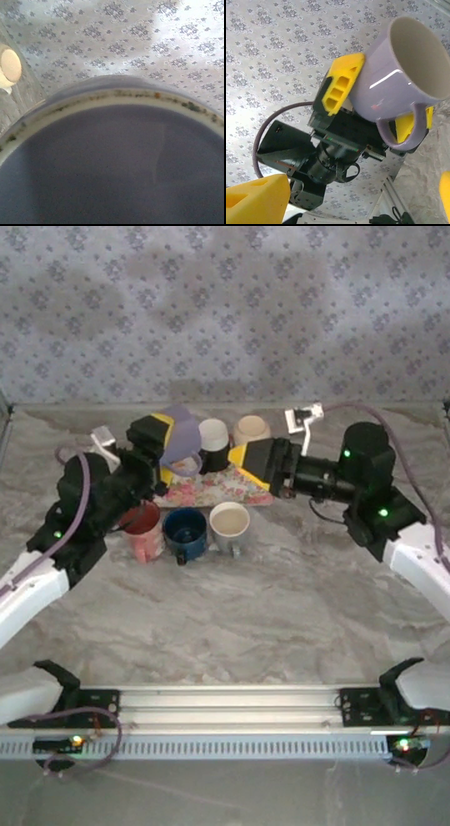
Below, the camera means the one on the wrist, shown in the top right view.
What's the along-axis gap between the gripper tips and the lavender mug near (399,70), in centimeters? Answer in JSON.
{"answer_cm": 7.0}

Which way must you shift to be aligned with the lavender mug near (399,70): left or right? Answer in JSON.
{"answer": "right"}

